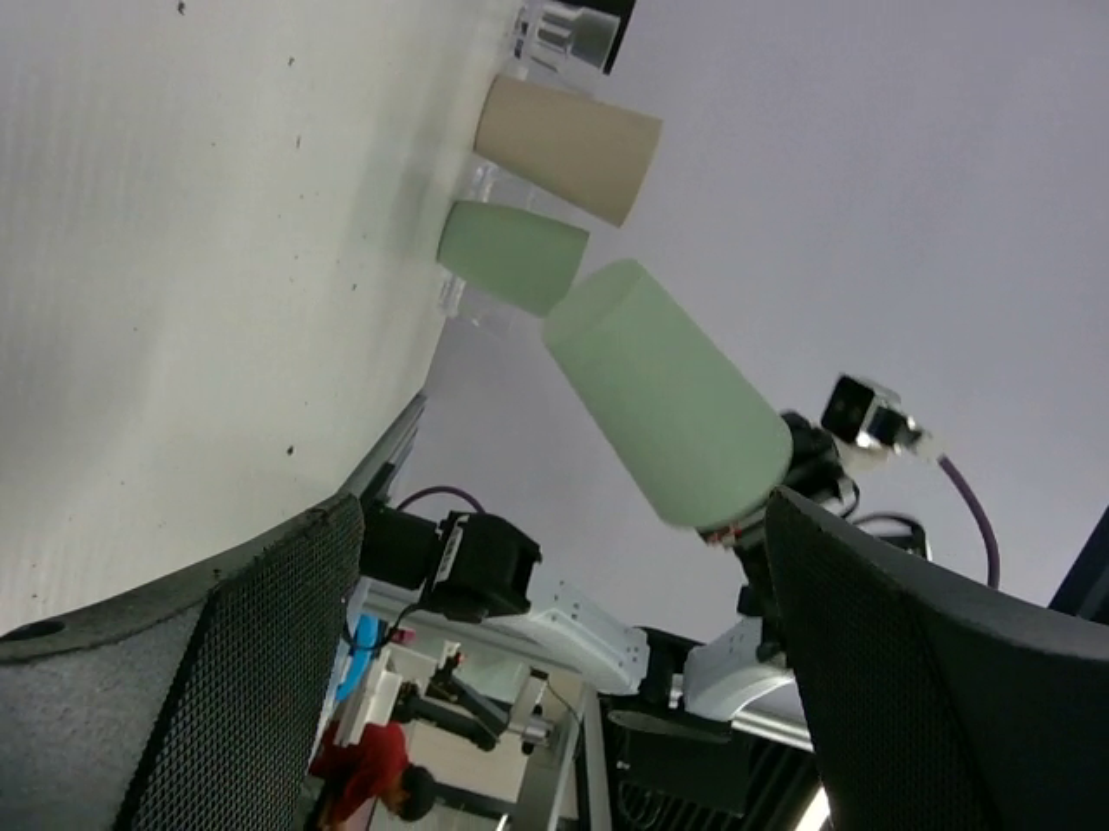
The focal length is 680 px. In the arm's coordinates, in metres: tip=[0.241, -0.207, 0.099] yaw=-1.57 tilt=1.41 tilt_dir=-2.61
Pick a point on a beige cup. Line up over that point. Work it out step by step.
Beige cup: at (583, 148)
Spot straight below the gripper: (116, 372)
Offset right in the picture ≈ 0.095 m
Offset up in the picture ≈ -0.397 m (measured in the arm's xy plane; from this camera angle, the point appears above the landing spot)
Picture right, in the arm's axes = (cos(yaw), sin(yaw)) = (cos(-1.57), sin(-1.57)) = (0.001, -1.000)
Picture up, in the arm's axes = (-sin(yaw), cos(yaw)) = (1.000, 0.001)
Move = offset right × picture right + offset up × picture up = 0.095 × (0.001, -1.000) + (-0.397) × (1.000, 0.001) = (-0.397, -0.095) m
Target = tip + move = (0.241, -0.207) + (-0.397, -0.095) = (-0.156, -0.302) m
Distance to move = √((-0.397)² + (-0.095)²) = 0.408 m
Lined up before moving (within 0.02 m)? 0.408 ≥ 0.02, so no
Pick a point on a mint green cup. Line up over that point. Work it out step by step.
Mint green cup: at (522, 255)
Spot straight below the gripper: (116, 372)
Offset right in the picture ≈ 0.008 m
Offset up in the picture ≈ -0.390 m (measured in the arm's xy plane; from this camera angle, the point appears above the landing spot)
Picture right, in the arm's axes = (cos(yaw), sin(yaw)) = (cos(-1.57), sin(-1.57)) = (0.001, -1.000)
Picture up, in the arm's axes = (-sin(yaw), cos(yaw)) = (1.000, 0.001)
Move = offset right × picture right + offset up × picture up = 0.008 × (0.001, -1.000) + (-0.390) × (1.000, 0.001) = (-0.390, -0.008) m
Target = tip + move = (0.241, -0.207) + (-0.390, -0.008) = (-0.149, -0.215) m
Distance to move = √((-0.390)² + (-0.008)²) = 0.390 m
Lined up before moving (within 0.02 m)? 0.390 ≥ 0.02, so no
